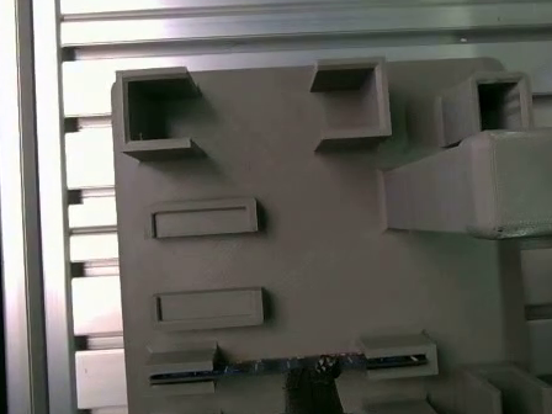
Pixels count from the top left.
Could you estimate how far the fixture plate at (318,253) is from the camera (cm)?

26.1

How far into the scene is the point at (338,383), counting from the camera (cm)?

26.0

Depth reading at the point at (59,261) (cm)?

26.4

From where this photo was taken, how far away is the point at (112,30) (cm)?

26.7

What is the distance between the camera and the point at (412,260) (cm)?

26.3

